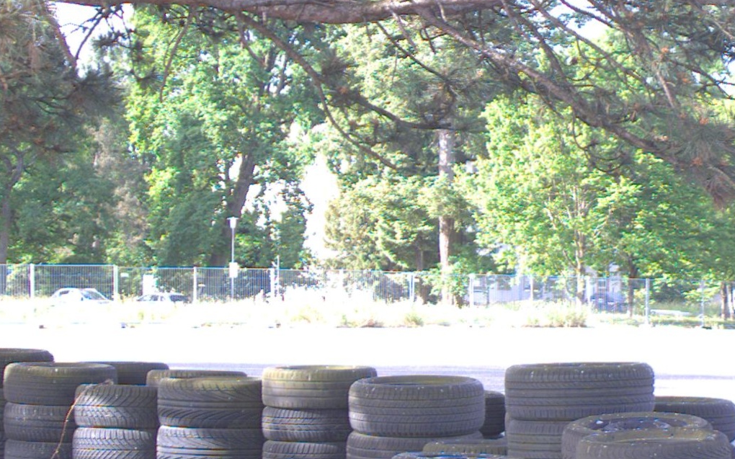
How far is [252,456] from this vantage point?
40.8 ft

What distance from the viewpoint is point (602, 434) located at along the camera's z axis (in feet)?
33.0

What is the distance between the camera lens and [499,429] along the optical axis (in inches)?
475

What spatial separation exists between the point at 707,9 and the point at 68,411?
4.57 m

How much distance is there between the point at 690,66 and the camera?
10.3 m

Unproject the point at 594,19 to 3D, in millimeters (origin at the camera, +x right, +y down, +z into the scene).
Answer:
(1004, -926, 10951)

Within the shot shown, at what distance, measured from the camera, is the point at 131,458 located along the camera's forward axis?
1289 cm

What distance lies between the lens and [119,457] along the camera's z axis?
1296 centimetres

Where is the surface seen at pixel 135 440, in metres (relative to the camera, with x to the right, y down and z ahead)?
(-1.22, 1.10, 12.97)

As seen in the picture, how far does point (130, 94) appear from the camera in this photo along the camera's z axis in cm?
1561

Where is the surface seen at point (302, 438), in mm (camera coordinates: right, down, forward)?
(-322, 1027, 12206)

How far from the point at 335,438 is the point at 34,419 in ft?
6.87

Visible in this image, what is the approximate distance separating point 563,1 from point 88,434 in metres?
4.01

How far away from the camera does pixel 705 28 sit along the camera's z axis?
1059 cm

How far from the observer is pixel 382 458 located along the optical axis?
1170 cm
